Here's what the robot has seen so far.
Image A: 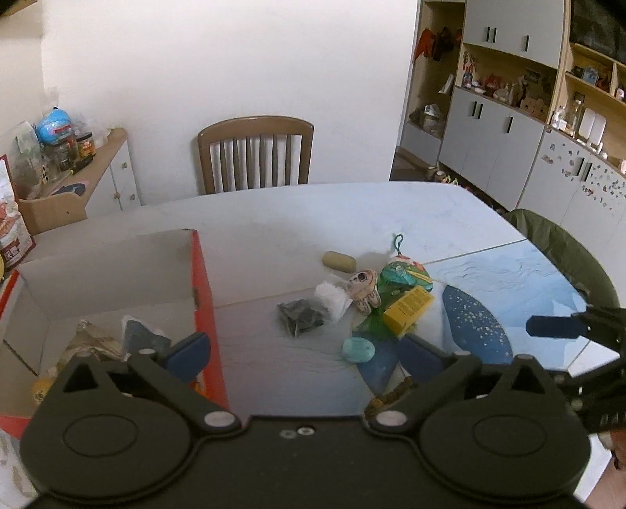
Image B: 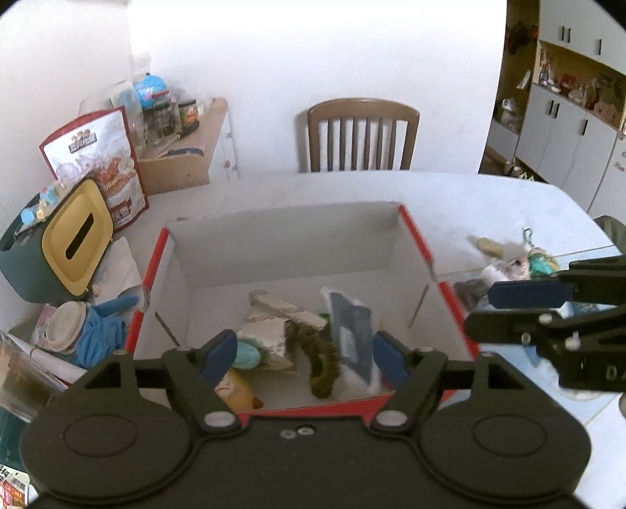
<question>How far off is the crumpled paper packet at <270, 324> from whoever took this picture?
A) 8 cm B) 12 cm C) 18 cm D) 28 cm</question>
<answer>D</answer>
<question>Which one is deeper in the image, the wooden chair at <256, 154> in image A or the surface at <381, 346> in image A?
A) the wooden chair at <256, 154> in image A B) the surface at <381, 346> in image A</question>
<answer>A</answer>
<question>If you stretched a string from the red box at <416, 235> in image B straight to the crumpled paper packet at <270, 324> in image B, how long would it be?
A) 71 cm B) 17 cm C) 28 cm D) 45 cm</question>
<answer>B</answer>
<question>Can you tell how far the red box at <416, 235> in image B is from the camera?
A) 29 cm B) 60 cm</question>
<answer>A</answer>
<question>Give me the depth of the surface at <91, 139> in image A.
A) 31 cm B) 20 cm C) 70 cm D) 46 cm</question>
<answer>C</answer>
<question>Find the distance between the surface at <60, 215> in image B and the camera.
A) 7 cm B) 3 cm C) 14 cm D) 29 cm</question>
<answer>D</answer>
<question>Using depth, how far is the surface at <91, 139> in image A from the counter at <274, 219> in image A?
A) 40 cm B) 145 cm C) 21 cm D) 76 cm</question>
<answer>D</answer>
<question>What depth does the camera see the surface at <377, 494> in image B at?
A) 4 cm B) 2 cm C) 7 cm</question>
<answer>A</answer>
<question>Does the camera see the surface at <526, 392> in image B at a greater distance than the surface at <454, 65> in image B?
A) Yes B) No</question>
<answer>B</answer>
